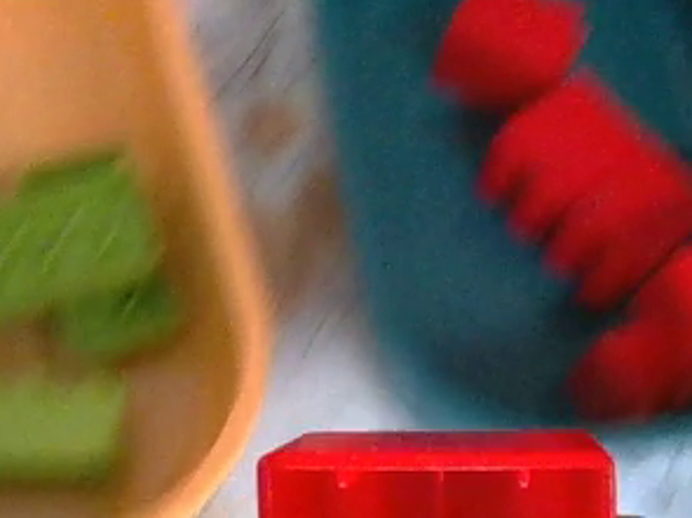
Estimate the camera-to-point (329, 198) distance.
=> Approx. 30.9 centimeters.
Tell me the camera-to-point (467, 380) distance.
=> Approx. 28.2 centimeters.
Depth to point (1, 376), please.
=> Approx. 27.0 centimeters.
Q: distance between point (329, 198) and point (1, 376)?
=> Approx. 11.4 centimeters.
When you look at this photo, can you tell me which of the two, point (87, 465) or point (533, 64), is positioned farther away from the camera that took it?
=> Point (533, 64).
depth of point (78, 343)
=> Approx. 26.4 centimeters.
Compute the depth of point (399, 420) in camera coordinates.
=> Approx. 27.9 centimeters.
